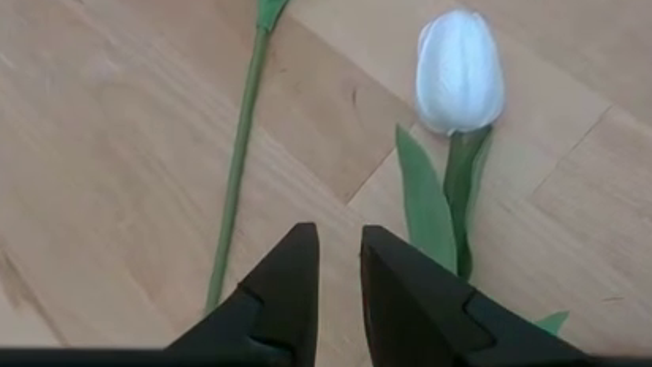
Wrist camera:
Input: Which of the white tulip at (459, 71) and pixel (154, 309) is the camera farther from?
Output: Pixel (154, 309), by depth.
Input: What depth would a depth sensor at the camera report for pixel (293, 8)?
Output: Roughly 23.3 centimeters.
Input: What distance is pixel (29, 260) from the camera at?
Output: Depth: 25.4 centimeters.
